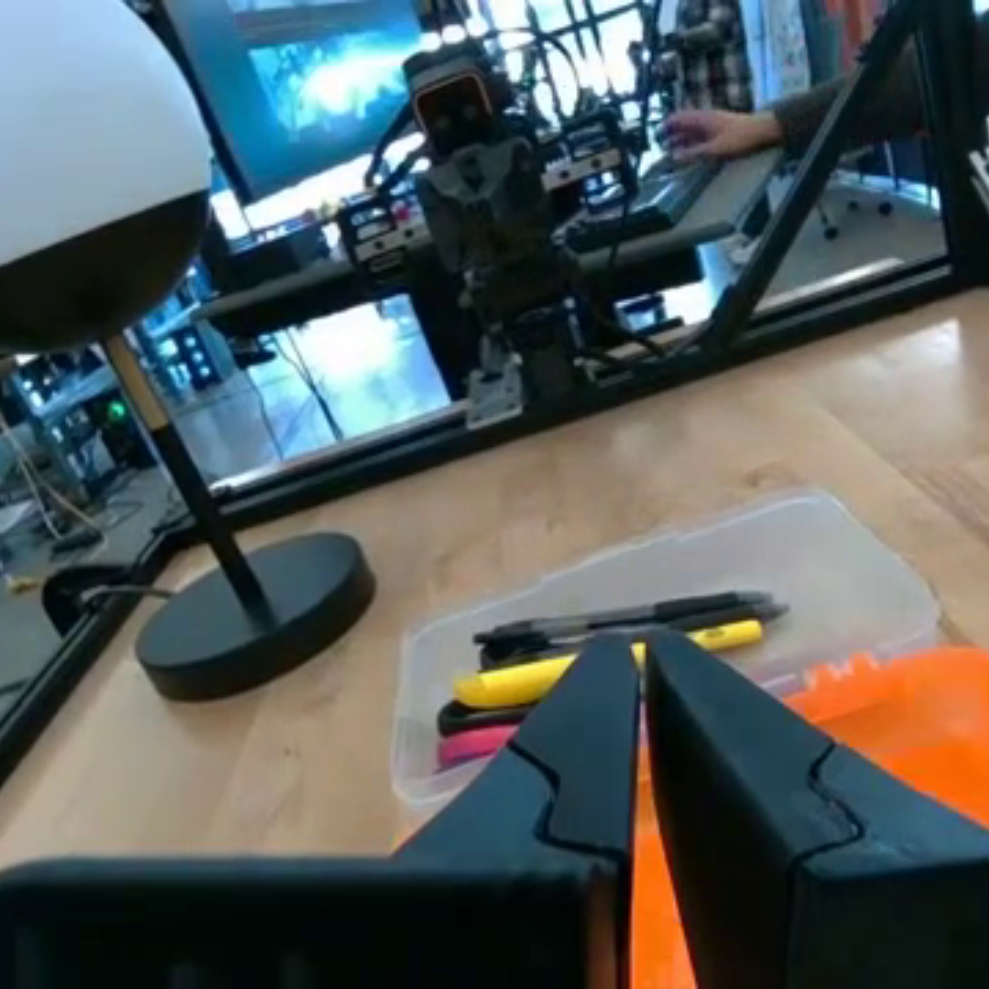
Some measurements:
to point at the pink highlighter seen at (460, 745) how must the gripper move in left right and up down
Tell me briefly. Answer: 4.8 centimeters to the left and 16.7 centimeters down, roughly.
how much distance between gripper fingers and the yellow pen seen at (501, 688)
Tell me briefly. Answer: roughly 27.6 centimeters
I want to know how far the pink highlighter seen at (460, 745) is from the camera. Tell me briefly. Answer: Roughly 37.2 centimeters.
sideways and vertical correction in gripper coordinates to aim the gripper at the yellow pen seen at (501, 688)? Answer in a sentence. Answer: The sideways and vertical offset from the gripper's axis to the yellow pen seen at (501, 688) is 3.1 centimeters to the left and 14.7 centimeters down.
